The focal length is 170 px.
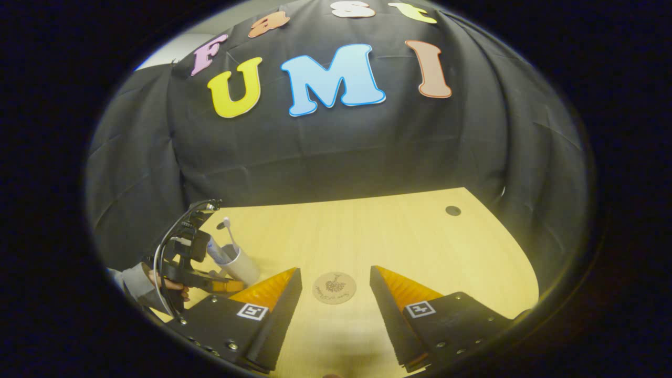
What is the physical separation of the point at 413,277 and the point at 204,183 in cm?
106.4

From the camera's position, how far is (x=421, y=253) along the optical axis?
1.125 ft

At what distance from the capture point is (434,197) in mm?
556

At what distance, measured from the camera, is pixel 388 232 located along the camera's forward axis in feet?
1.44

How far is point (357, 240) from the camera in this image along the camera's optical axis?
42.8 cm

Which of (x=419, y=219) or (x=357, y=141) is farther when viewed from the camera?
(x=357, y=141)

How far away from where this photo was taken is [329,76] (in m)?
0.47

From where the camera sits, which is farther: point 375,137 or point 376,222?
point 375,137

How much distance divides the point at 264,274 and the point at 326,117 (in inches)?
23.40

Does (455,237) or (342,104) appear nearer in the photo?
(455,237)

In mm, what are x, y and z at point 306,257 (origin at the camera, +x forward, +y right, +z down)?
(391, -75, 180)

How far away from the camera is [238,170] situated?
71.6cm

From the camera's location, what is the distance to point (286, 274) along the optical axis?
128mm

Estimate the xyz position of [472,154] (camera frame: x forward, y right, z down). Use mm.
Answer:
(516, 565, -186)

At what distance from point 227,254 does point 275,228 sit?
0.23m

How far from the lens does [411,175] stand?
61.2cm

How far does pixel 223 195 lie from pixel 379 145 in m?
0.84
